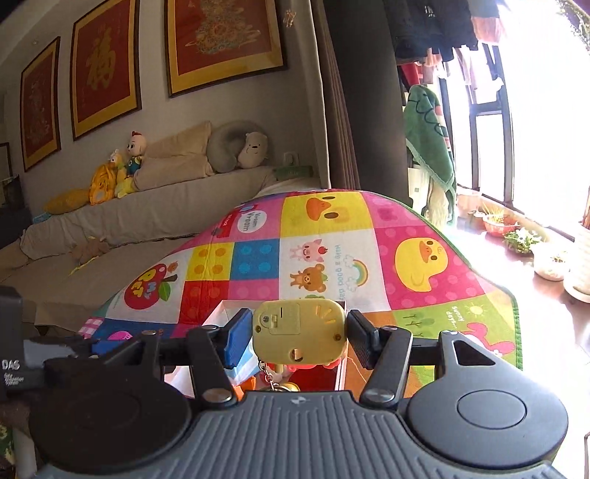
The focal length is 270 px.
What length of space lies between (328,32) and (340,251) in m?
0.745

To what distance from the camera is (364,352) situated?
9.7 centimetres

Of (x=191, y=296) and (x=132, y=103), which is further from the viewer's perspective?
(x=132, y=103)

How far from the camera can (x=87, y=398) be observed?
44 millimetres

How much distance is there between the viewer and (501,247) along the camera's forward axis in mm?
1718

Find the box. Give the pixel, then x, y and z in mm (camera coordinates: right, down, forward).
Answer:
(221, 313), at (-121, 99, 410)

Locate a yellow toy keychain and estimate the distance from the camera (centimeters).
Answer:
(299, 333), 12.1 centimeters

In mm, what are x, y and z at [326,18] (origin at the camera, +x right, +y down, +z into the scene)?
(95, -799, 696)

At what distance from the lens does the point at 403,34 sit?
116.0cm

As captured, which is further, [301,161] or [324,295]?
[301,161]

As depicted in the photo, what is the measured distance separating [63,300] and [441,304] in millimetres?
1301

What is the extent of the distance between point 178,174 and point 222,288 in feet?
3.223

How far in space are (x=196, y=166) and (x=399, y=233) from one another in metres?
1.081

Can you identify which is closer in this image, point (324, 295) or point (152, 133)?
point (324, 295)

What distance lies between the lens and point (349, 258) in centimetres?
53.5

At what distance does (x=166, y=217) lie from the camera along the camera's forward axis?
129.3 cm

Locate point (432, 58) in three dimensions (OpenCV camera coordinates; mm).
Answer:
(1039, -1487, 1565)

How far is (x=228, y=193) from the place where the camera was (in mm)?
1240

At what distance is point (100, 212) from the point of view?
134.0 cm

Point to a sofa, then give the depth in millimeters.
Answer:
(146, 217), 1306 millimeters
